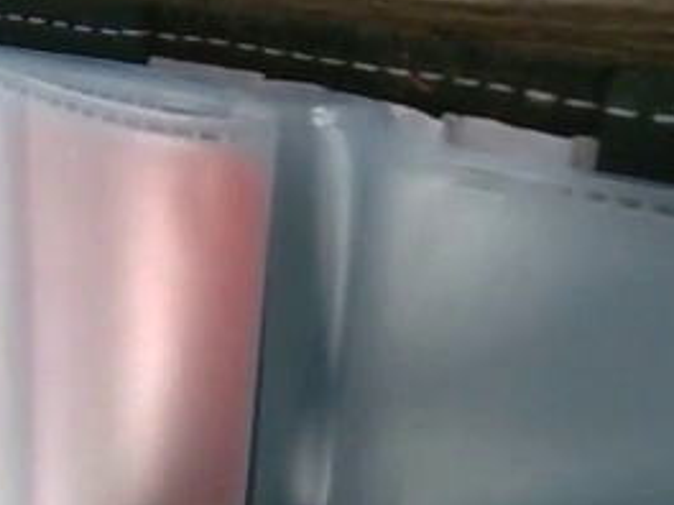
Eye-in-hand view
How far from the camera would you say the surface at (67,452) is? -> Around 9.2 centimetres
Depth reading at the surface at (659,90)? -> Around 7.1 centimetres
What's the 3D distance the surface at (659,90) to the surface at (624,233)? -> Around 1.0 centimetres
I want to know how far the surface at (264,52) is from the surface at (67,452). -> Around 4.1 centimetres
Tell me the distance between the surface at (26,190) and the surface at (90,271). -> Around 0.9 centimetres
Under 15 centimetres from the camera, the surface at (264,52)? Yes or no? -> Yes
